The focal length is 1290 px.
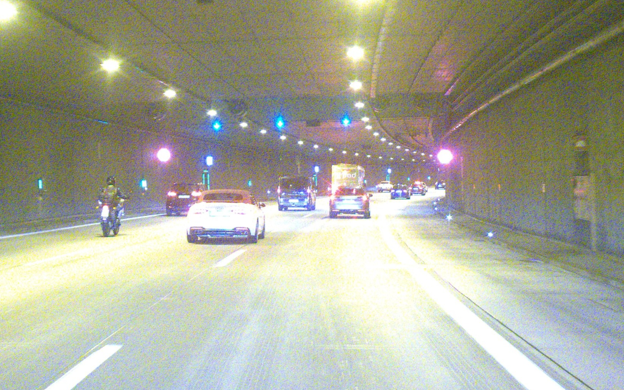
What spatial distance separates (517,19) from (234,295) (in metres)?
13.8

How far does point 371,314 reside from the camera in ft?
50.0

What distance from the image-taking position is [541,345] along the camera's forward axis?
40.7 feet

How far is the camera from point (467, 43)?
33874mm

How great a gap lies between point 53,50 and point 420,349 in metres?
22.4

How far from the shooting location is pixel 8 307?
51.5ft

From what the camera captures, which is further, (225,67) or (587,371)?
(225,67)

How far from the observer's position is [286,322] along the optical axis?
14305 millimetres

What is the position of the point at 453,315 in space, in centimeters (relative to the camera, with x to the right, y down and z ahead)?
(167, 141, 1518)

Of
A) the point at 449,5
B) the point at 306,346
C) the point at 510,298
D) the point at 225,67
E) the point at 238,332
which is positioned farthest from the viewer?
the point at 225,67

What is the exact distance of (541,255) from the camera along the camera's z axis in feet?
90.3

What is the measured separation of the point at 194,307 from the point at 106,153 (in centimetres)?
4136

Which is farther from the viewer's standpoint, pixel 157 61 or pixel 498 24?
pixel 157 61

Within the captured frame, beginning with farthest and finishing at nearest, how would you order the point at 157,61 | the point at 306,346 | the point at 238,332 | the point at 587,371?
the point at 157,61 > the point at 238,332 > the point at 306,346 > the point at 587,371

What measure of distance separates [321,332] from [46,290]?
240 inches

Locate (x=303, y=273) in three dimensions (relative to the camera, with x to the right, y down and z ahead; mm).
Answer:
(-143, 1337, 22004)

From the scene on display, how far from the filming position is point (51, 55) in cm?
3368

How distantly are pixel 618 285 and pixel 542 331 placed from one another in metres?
6.54

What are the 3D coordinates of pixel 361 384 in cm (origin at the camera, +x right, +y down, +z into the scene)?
(38, 144, 982)

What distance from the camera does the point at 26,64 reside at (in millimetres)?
35644

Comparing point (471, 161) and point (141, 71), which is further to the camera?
point (471, 161)

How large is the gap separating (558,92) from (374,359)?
20.9 meters

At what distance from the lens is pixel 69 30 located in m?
28.7
